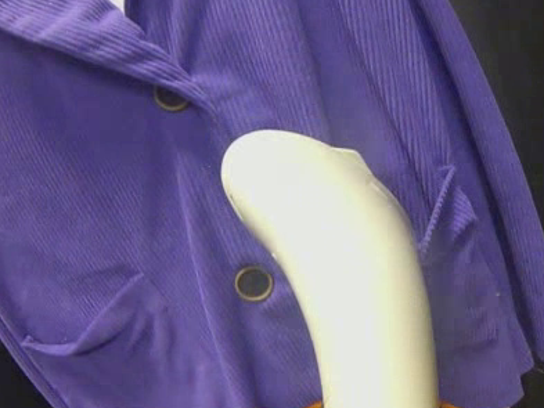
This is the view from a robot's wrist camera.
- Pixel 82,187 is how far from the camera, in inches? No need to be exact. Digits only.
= 10
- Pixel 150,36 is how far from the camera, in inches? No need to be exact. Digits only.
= 9
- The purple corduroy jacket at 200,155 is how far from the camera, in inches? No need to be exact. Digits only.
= 10
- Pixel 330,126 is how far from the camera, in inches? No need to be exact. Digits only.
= 10
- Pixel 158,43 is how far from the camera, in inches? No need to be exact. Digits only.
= 9
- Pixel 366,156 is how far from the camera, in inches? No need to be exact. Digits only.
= 10
